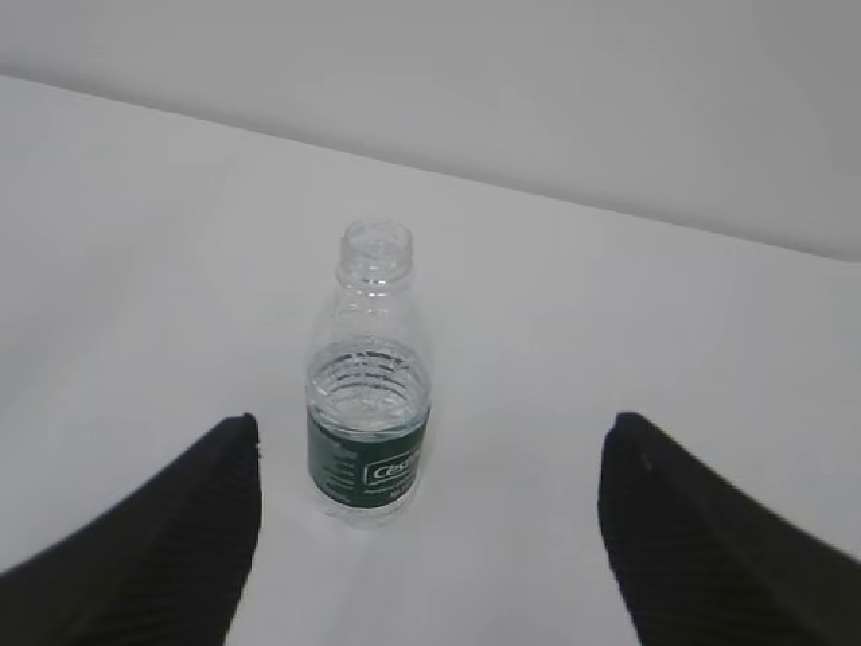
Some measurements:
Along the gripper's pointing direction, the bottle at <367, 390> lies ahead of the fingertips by 15.3 cm.
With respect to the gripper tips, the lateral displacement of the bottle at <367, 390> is 2.4 cm to the left.
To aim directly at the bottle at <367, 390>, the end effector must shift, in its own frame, down.
